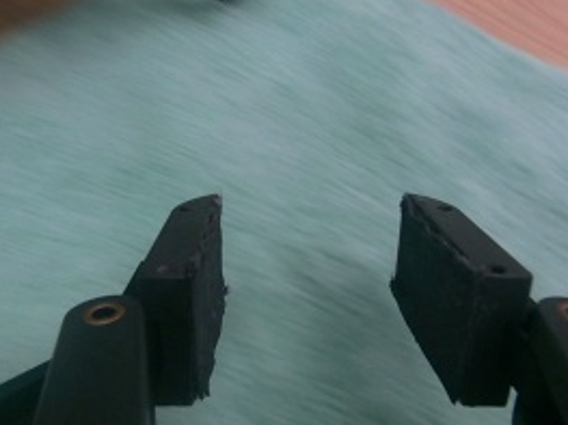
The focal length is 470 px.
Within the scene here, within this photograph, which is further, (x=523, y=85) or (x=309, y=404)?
(x=523, y=85)

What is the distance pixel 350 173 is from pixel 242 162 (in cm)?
3.4

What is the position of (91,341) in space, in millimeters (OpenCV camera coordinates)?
(-25, 17, 60)

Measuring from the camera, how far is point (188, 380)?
7.4 cm

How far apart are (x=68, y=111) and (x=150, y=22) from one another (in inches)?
2.11

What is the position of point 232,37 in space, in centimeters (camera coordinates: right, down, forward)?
(-2.0, -6.8, 18.1)

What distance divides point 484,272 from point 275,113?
0.104 m

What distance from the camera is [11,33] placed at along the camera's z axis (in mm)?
181

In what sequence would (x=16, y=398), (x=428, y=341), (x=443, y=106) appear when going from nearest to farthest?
1. (x=16, y=398)
2. (x=428, y=341)
3. (x=443, y=106)

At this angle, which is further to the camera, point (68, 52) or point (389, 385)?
point (68, 52)

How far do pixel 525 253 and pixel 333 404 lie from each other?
6.8cm

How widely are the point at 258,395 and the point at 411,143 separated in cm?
9.1

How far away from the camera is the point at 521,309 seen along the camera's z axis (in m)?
0.072

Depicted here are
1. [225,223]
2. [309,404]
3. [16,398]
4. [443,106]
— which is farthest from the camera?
[443,106]

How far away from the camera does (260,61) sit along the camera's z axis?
17.4 centimetres

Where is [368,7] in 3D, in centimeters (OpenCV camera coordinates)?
(3.5, -8.5, 19.2)

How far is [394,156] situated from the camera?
15.0 centimetres

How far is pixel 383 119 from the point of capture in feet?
0.519

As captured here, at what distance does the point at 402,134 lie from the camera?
0.155 m

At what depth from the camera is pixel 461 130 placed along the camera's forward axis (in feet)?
0.513

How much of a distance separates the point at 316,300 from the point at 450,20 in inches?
5.22

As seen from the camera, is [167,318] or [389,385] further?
[389,385]

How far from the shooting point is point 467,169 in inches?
5.81
